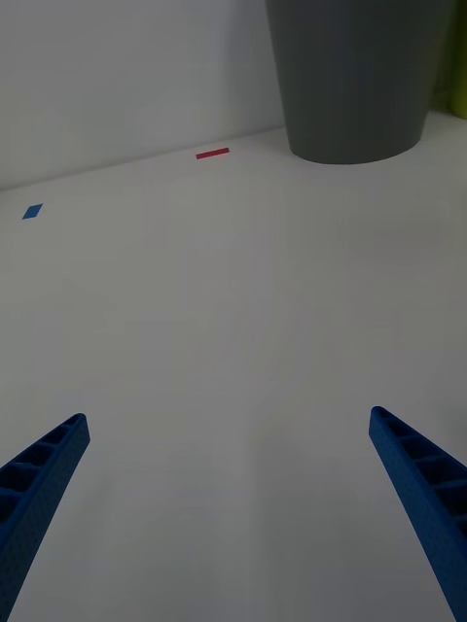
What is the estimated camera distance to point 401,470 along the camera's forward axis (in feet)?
0.380

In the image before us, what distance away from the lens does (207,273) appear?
313 mm

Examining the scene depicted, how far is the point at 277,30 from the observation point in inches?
14.80

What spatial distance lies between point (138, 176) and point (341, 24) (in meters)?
0.289

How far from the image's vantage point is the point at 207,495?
17.9 cm

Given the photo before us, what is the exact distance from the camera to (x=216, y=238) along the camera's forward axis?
1.158ft

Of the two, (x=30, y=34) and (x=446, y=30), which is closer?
(x=446, y=30)

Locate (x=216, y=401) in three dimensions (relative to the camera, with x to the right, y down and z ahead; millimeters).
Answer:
(-9, 51, 217)

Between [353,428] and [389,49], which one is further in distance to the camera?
[389,49]

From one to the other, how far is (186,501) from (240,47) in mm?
521

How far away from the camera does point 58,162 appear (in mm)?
547

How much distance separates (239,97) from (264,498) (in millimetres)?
510

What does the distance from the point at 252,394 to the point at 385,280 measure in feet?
0.422

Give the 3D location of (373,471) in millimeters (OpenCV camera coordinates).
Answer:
(64, 72, 172)

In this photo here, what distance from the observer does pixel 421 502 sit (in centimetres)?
10.2

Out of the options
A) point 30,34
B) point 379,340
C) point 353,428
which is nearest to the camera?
point 353,428

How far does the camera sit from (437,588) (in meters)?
0.141

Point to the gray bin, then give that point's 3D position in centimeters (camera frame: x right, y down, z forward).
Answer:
(355, 79), at (11.8, -22.3, 36.1)
